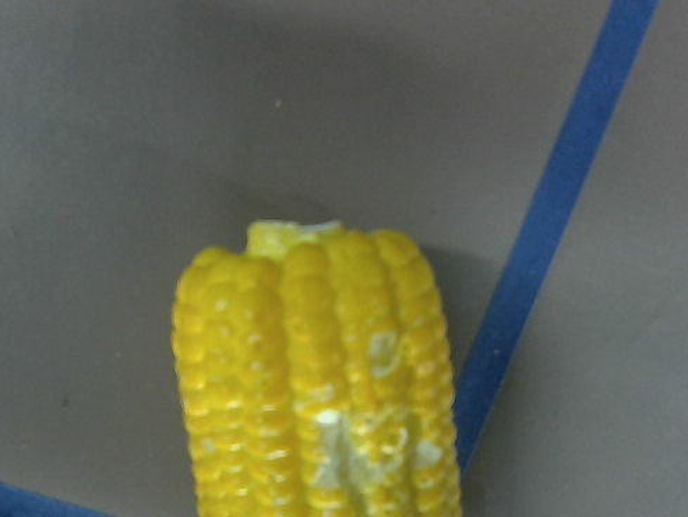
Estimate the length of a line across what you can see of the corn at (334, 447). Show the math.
Real span ≈ 4.9 cm
Endpoints: (191, 458), (454, 438)
Span in pixels = √((454 − 191)² + (458 − 438)²) = 264 px
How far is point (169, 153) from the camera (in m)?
0.14
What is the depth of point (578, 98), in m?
0.14
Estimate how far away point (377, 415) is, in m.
0.10
